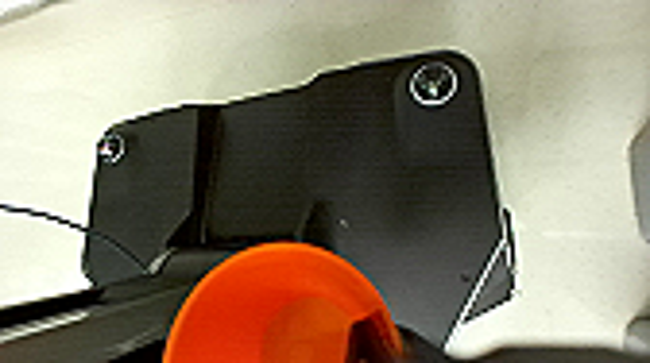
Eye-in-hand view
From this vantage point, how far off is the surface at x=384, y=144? The distance from the camera to the surface at x=384, y=144 is 0.440 meters.
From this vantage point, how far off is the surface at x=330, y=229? The distance from the camera to the surface at x=330, y=229 is 0.437 meters.
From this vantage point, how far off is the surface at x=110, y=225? The distance from the camera to the surface at x=110, y=225 is 0.593 meters.
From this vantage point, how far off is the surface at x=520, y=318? The distance from the camera to the surface at x=520, y=318 is 0.604 meters.
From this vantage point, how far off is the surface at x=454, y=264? The distance from the camera to the surface at x=454, y=264 is 0.380 meters.
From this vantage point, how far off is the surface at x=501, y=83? The distance from the camera to the surface at x=501, y=83 is 0.664 meters.
